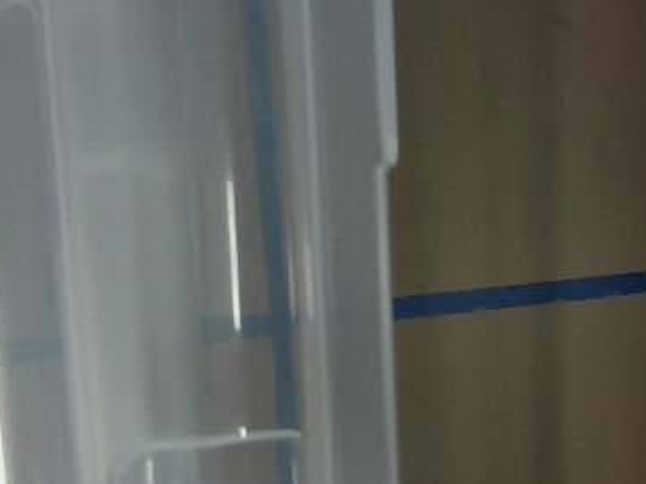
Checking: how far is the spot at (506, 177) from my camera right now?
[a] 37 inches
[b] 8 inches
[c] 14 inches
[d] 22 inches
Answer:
[c] 14 inches
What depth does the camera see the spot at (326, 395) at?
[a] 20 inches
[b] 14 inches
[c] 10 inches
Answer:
[b] 14 inches
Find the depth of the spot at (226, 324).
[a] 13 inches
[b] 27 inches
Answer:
[a] 13 inches
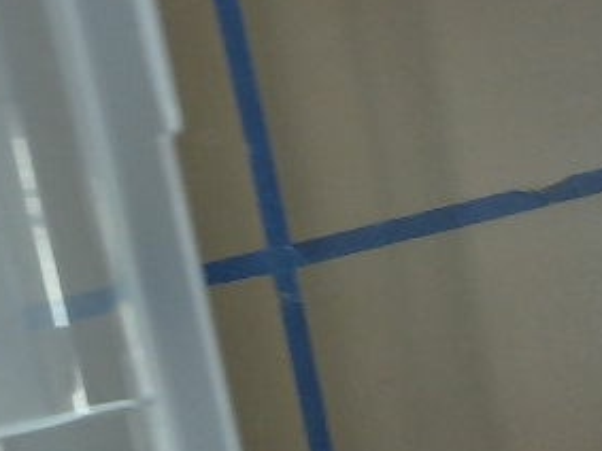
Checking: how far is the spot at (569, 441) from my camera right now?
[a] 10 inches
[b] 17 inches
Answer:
[b] 17 inches
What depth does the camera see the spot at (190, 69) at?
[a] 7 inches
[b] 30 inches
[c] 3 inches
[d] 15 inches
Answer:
[d] 15 inches
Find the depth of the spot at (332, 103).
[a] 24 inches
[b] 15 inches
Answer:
[b] 15 inches
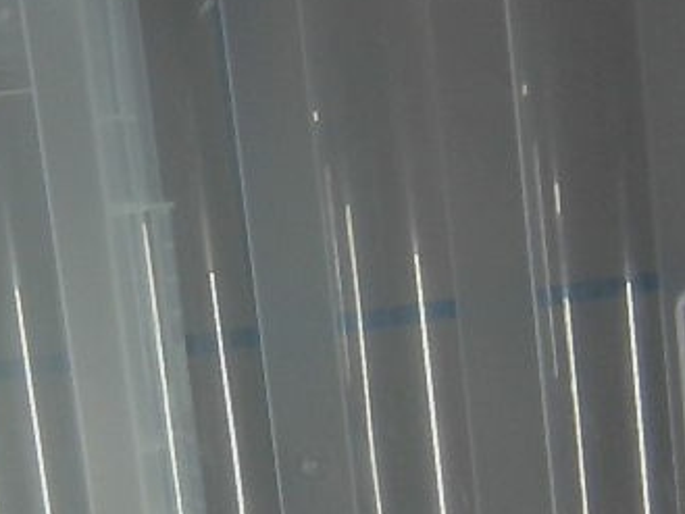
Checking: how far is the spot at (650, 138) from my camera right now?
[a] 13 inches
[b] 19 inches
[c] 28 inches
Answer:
[b] 19 inches
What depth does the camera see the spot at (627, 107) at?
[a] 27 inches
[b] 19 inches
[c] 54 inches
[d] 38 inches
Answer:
[b] 19 inches
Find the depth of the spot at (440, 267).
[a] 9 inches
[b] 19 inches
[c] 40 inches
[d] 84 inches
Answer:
[b] 19 inches
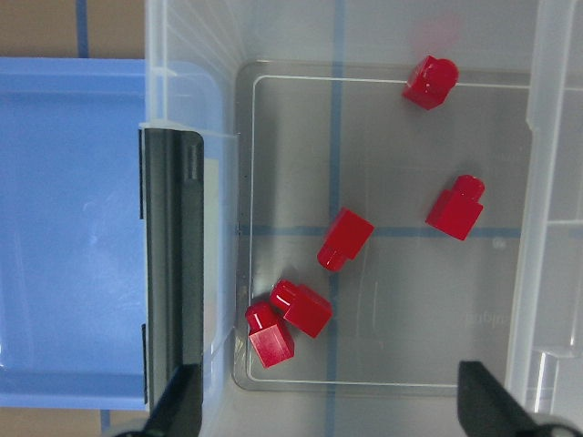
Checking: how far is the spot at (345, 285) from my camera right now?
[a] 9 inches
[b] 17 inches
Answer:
[b] 17 inches
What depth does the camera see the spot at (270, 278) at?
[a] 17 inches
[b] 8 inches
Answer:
[a] 17 inches
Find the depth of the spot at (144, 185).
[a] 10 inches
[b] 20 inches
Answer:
[a] 10 inches
